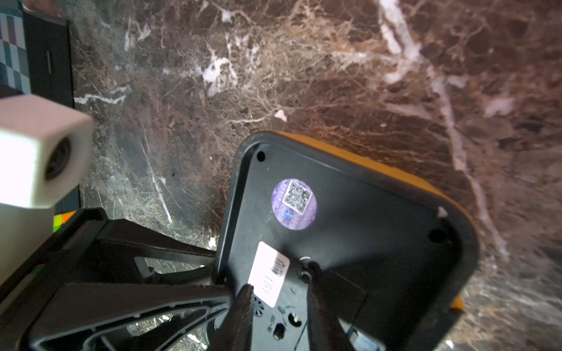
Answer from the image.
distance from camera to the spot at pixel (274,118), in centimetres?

13.0

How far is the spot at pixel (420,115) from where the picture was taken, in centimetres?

9.4

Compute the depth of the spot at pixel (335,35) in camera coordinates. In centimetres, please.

10.5

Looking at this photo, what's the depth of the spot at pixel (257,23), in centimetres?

12.4

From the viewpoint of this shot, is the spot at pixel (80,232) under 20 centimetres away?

yes

